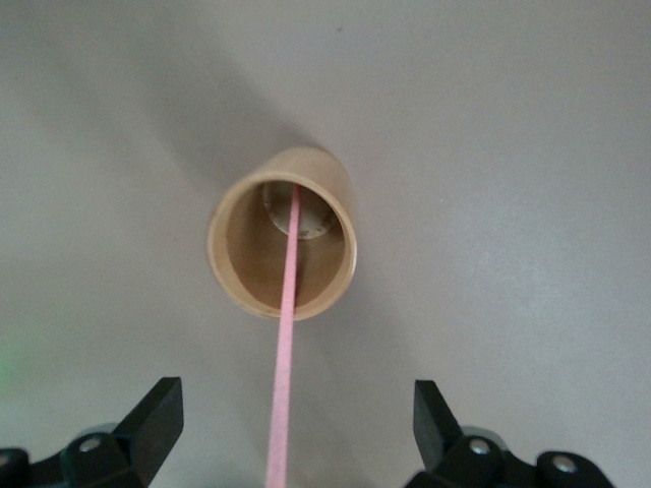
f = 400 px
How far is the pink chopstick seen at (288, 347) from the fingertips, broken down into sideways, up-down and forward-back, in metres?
0.009 to the left, 0.005 up, 0.033 forward

